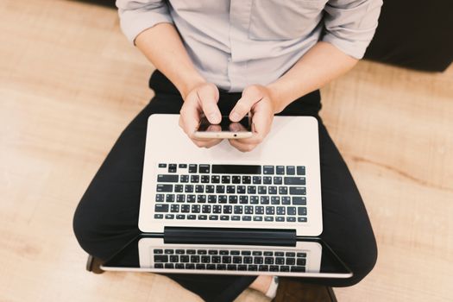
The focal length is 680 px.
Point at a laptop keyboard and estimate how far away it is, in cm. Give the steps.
Pixel: (230, 192)
Edges: (156, 191), (305, 194)
Apparent size = √((305 - 156)² + (194 - 191)²) = 149 px
Actual size ≈ 24.5 cm
Depth = focal length × actual size / apparent size = 680 × 24.5 / 149 = 111.8 cm
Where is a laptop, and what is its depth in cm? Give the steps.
Pixel: (231, 205)
Edges: (140, 207), (319, 204)
Apparent size = √((319 - 140)² + (207 - 204)²) = 179 px
Actual size ≈ 29.7 cm
Depth = focal length × actual size / apparent size = 680 × 29.7 / 179 = 112.8 cm
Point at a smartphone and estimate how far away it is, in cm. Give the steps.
Pixel: (224, 128)
Edges: (195, 131), (251, 128)
Apparent size = √((251 - 195)² + (131 - 128)²) = 56 px
Actual size ≈ 8.8 cm
Depth = focal length × actual size / apparent size = 680 × 8.8 / 56 = 106.9 cm
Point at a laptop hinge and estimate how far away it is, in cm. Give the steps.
Pixel: (229, 235)
Edges: (164, 234), (295, 237)
Apparent size = √((295 - 164)² + (237 - 234)²) = 131 px
Actual size ≈ 21.5 cm
Depth = focal length × actual size / apparent size = 680 × 21.5 / 131 = 111.6 cm
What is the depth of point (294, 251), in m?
1.132
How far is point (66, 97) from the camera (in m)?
1.496
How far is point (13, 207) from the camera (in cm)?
139.9
